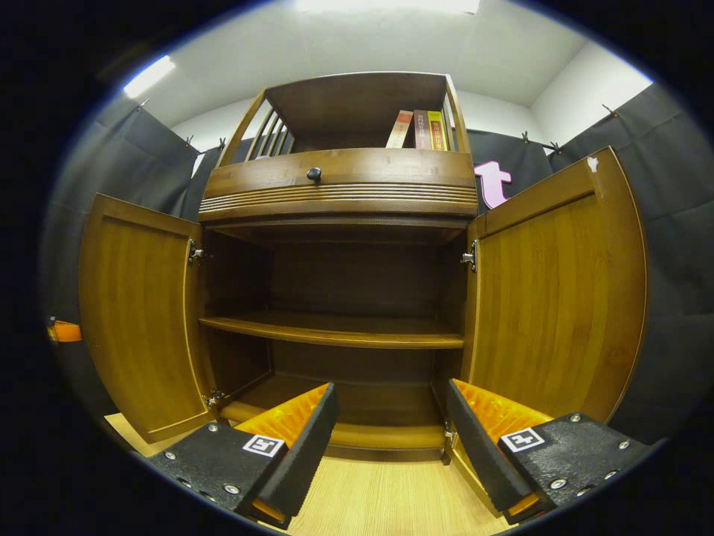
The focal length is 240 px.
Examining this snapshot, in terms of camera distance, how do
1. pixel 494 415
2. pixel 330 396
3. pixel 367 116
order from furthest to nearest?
pixel 367 116 > pixel 330 396 > pixel 494 415

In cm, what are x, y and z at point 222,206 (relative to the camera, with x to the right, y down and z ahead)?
(-26.2, -13.3, 39.7)

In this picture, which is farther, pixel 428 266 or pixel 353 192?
pixel 428 266

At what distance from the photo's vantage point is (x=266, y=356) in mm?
698

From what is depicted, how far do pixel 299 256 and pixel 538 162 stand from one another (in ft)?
3.624

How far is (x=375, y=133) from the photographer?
76.9cm

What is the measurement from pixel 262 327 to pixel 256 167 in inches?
13.82

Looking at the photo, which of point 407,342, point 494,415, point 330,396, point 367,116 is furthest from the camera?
point 367,116

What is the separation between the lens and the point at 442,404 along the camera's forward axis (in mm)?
502

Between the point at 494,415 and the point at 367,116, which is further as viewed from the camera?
the point at 367,116

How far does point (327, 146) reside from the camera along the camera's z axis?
2.589 ft

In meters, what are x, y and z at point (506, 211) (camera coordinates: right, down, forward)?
(0.205, -0.091, 0.276)

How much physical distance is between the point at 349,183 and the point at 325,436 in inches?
15.45

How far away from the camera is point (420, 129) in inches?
20.95

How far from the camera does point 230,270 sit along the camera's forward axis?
531 millimetres

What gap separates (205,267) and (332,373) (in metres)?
0.549

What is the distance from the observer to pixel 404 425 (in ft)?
1.465

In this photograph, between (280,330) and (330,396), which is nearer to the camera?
(330,396)

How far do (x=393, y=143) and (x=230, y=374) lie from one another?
0.790 meters

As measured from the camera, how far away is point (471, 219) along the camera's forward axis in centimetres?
37.6

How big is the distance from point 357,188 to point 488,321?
0.323 metres

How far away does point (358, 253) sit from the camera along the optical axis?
2.335 ft

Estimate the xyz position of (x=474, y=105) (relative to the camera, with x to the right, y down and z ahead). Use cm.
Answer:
(88.1, -149.5, 130.9)
